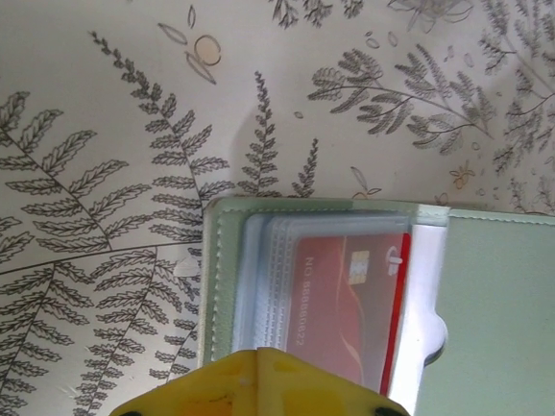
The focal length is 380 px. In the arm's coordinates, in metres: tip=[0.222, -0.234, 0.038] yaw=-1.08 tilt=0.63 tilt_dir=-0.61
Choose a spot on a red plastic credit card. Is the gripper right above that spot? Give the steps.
Red plastic credit card: pixel (344, 307)
Where the gripper would land: (218, 336)
Gap right in the image ~ 0.037 m
Gap up in the image ~ 0.005 m
Image right, in the arm's axes = (cos(yaw), sin(yaw)) = (cos(-1.08), sin(-1.08)) = (0.471, -0.882)
Image up, in the arm's axes = (-sin(yaw), cos(yaw)) = (0.882, 0.471)
Move = gap right * image right + gap up * image up = 0.037 * (0.471, -0.882) + 0.005 * (0.882, 0.471) = (0.022, -0.030) m
Target = tip + move = (0.222, -0.234) + (0.022, -0.030) = (0.244, -0.264) m
Distance to move = sqrt(0.022**2 + (-0.030)**2) = 0.037 m
Lined up (within 0.02 m)? 0.037 >= 0.02, so no
